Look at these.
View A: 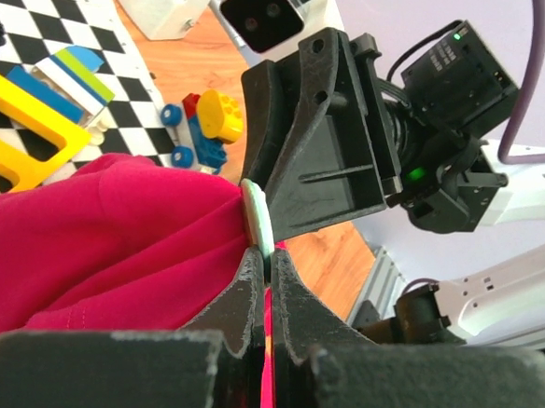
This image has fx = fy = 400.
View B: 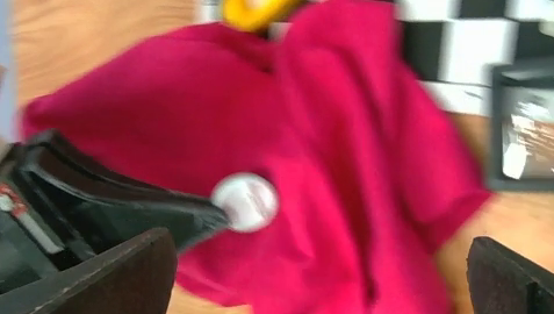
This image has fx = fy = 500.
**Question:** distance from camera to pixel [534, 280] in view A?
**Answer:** 447 mm

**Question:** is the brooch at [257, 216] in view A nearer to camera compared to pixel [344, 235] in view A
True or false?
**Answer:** True

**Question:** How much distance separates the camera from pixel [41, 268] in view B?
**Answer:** 291 mm

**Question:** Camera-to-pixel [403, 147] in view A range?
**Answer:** 262 mm

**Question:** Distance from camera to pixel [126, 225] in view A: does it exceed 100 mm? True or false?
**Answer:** True

